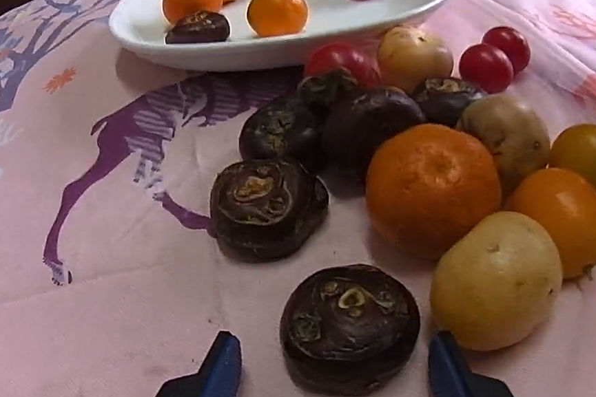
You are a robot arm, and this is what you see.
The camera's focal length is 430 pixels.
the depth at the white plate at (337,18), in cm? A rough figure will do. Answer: 27 cm
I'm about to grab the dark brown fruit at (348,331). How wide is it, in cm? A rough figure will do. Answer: 4 cm
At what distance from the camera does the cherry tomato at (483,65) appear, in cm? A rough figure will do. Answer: 20 cm
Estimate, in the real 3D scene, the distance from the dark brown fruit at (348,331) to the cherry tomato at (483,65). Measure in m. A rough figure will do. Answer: 0.17 m
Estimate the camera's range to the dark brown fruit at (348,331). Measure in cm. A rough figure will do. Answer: 12 cm
